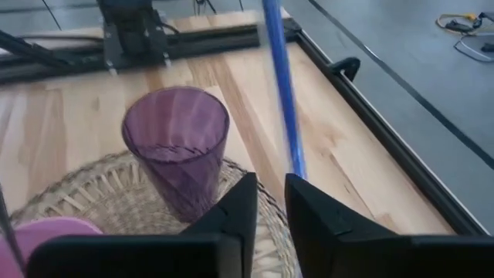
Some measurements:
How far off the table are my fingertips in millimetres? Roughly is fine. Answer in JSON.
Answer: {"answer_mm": 222}
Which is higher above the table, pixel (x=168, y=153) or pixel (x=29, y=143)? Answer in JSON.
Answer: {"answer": "pixel (x=168, y=153)"}
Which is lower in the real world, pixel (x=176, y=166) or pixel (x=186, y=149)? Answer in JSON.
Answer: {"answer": "pixel (x=186, y=149)"}
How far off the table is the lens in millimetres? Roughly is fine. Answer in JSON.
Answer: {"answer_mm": 319}
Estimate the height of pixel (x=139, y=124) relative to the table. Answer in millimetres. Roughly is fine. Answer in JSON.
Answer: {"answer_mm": 143}
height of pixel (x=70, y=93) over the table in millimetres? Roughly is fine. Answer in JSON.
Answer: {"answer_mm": 0}
